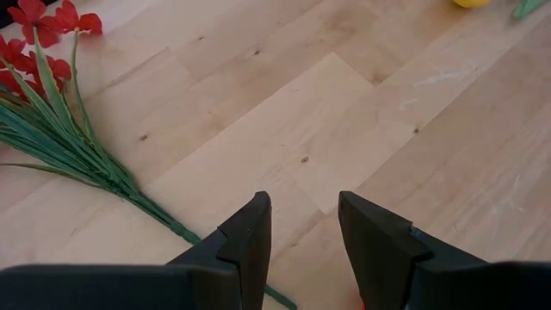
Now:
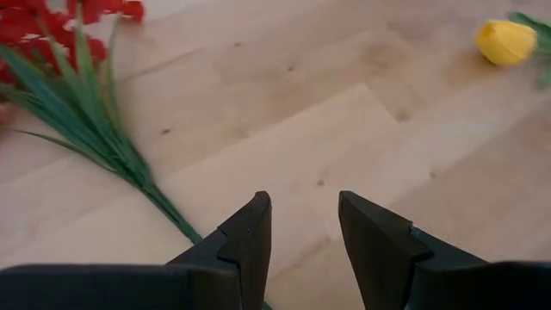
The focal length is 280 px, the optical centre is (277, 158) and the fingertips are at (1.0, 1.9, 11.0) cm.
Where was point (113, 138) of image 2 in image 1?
[91, 154]
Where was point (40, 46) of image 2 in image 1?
[2, 78]
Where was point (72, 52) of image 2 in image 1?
[37, 78]
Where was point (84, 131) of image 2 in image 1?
[62, 152]
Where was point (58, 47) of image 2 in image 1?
[20, 75]
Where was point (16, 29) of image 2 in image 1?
out of view
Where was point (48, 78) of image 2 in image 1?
[17, 107]
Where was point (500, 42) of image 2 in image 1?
out of view
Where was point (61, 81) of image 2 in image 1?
[30, 107]
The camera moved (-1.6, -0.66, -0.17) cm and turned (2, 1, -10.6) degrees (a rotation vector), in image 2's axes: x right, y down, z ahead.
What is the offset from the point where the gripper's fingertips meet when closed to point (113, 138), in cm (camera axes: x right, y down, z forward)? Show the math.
In image 1: (91, 154)
Lens distortion: small
Corrected for the turn = (91, 154) rotated by (-2, -1, 10.6) degrees = (87, 129)
Shift in x = 87 − 113 = -26 px
Pixels from centre = 87 − 277 = -190 px
Depth = (focal length × move right − pixels from centre × move ahead) / shift = (280 × (-1.6) − (-190) × (-0.17)) / (-26) = (-448 − 32.3) / (-26) = -480.3 / (-26) = 18.5 cm
Right of the camera ≈ -11.0 cm
Down from the camera ≈ -1.3 cm
Offset = (right, down, depth) − fingertips = (-11.0, -1.3, 18.5) − (1.0, 1.9, 11.0) = (-12.0, -3.2, 7.5) cm
Would closing now pinch that exact spot? no
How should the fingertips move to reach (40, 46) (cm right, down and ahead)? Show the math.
In image 1: (2, 78)
Lens distortion: small
Corrected for the turn = (2, 78) rotated by (-2, -1, 10.6) degrees = (15, 38)
Shift in x = 15 − 40 = -25 px
Pixels from centre = 15 − 277 = -262 px
Depth = (focal length × move right − pixels from centre × move ahead) / shift = (280 × (-1.6) − (-262) × (-0.17)) / (-25) = (-448 − 44.54) / (-25) = -492.54 / (-25) = 19.7 cm
Right of the camera ≈ -17.0 cm
Down from the camera ≈ -7.9 cm
Offset = (right, down, depth) − fingertips = (-17.0, -7.9, 19.7) − (1.0, 1.9, 11.0) = (-18.0, -9.8, 8.7) cm
Would closing now pinch that exact spot? no
